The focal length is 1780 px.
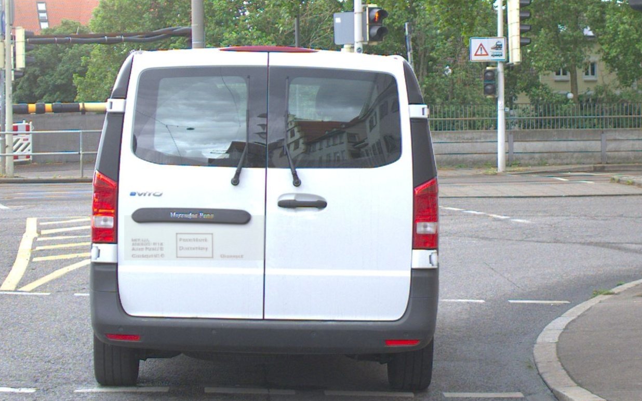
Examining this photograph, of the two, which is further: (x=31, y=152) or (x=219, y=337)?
(x=31, y=152)

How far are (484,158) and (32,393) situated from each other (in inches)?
1168

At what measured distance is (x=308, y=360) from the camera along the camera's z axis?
8.81 meters

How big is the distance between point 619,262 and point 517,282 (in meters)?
2.58

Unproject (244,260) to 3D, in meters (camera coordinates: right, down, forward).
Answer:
(-0.38, 0.29, 8.79)

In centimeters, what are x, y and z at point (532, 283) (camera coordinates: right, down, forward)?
(192, 75, 1621)

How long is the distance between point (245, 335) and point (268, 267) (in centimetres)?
36

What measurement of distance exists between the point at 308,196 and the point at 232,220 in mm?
397

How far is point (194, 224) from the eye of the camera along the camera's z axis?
28.8 ft

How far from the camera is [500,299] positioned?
14.9 metres

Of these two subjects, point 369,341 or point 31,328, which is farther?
point 31,328

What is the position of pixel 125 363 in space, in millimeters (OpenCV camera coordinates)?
(-1007, 834, 9181)

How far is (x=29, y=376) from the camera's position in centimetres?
1021

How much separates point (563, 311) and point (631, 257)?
16.8ft

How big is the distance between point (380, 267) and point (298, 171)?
0.62 m

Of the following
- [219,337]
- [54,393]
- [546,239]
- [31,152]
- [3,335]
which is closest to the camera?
[219,337]

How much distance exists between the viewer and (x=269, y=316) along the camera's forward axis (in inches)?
347

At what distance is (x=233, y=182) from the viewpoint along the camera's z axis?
8.77m

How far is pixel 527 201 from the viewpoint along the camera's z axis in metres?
26.3

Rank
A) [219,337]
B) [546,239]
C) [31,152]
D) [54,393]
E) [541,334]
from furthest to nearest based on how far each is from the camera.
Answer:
[31,152]
[546,239]
[541,334]
[54,393]
[219,337]

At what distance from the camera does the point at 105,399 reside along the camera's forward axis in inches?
371

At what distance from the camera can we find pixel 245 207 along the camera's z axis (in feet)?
28.8

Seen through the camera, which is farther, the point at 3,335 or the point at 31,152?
the point at 31,152
